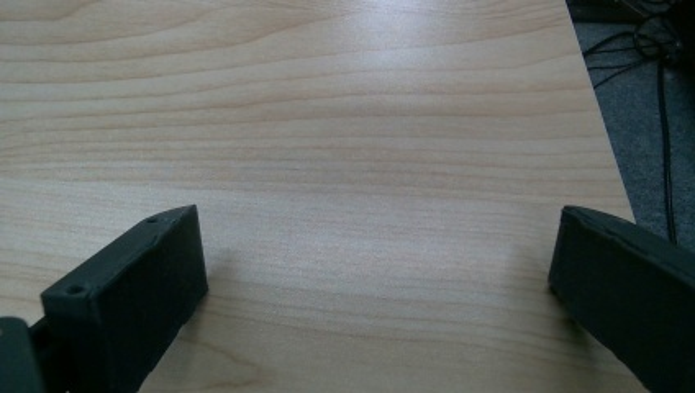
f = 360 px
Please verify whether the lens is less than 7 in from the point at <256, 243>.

Yes.

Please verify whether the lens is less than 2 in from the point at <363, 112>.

No.

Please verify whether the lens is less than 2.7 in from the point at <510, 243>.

No.

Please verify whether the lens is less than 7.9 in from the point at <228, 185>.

Yes.

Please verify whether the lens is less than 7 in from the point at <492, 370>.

Yes.

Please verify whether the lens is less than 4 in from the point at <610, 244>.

Yes.

